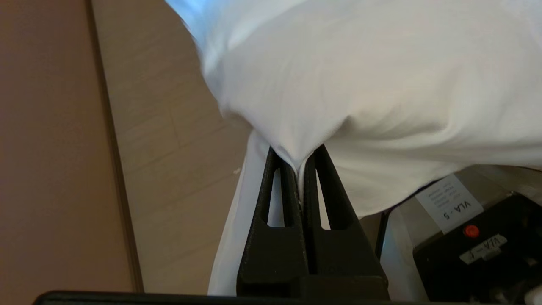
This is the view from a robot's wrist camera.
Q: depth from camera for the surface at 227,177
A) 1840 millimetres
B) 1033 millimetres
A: B)
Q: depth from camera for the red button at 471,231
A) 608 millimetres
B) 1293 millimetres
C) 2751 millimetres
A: A)
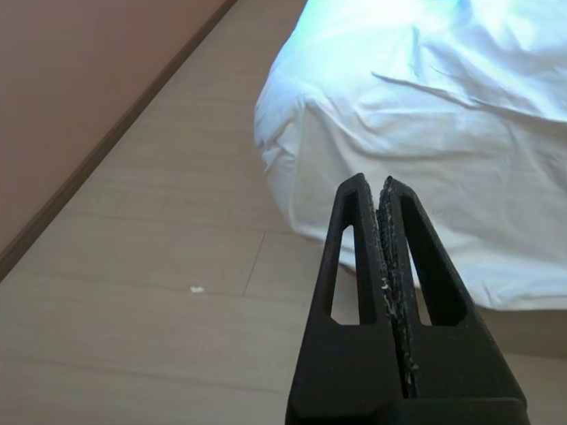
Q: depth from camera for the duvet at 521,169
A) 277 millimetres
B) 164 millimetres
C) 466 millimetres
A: C)
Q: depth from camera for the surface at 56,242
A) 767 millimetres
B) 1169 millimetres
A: B)
